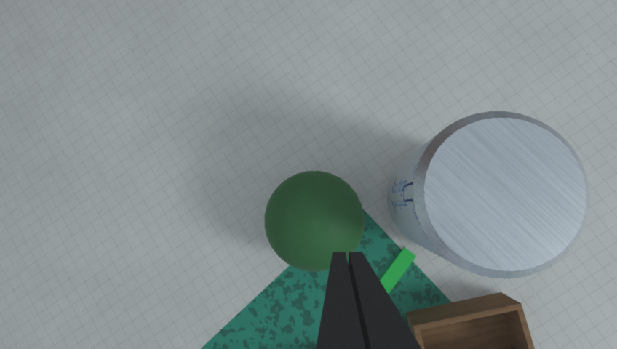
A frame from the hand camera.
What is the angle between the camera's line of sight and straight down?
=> Approximately 8 degrees.
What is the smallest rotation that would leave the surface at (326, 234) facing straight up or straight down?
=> Approximately 23 degrees.
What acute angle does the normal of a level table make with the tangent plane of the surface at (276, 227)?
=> Approximately 52 degrees.
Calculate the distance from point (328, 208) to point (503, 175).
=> Approximately 3.6 inches.
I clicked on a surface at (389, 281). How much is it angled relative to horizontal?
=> Approximately 0 degrees.
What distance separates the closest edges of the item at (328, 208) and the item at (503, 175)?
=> Approximately 0.8 inches.
